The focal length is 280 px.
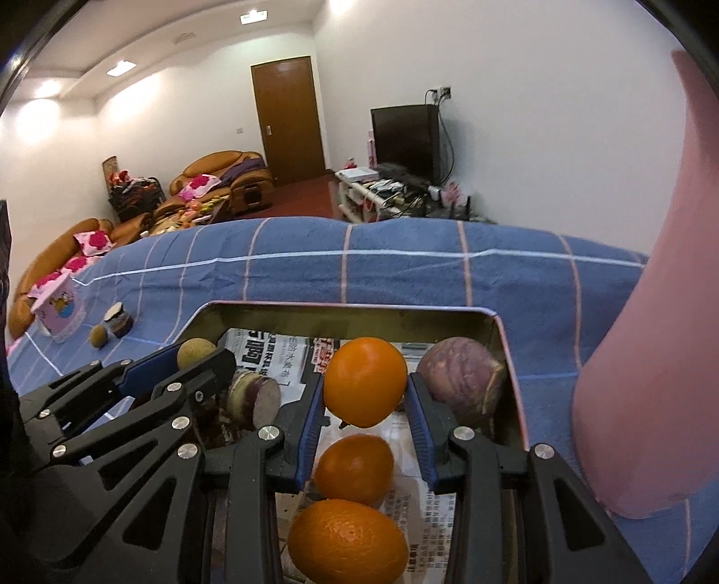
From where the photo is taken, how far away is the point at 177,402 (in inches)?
3.35

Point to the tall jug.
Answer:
[637, 359]

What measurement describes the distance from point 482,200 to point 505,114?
0.452 meters

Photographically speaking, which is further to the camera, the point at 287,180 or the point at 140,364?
the point at 287,180

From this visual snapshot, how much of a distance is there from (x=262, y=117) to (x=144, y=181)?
76.92 inches

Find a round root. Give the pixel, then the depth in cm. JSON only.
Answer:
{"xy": [460, 380], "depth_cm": 11.3}

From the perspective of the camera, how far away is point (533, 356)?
16.6cm

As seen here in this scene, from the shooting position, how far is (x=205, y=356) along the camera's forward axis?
0.401ft

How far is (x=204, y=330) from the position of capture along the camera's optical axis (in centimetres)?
18.2

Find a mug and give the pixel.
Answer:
(61,310)

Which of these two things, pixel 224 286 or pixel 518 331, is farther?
pixel 224 286

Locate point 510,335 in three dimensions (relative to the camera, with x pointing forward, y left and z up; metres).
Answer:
(0.173, -0.104, -0.018)

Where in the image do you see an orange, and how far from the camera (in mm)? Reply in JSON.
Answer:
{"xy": [365, 381], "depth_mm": 102}

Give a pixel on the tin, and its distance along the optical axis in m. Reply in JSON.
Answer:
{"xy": [504, 355], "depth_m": 0.121}

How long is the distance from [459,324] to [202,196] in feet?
11.182

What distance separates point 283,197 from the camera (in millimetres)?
3345

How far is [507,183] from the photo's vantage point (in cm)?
97.8

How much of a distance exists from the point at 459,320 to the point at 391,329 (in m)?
0.043

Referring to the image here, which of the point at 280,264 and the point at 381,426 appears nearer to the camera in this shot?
the point at 381,426

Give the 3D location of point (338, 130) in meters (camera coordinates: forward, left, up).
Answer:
(3.031, 0.312, 2.308)

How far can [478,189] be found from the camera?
1.172m

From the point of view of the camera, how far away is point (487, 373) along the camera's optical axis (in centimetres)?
11.3
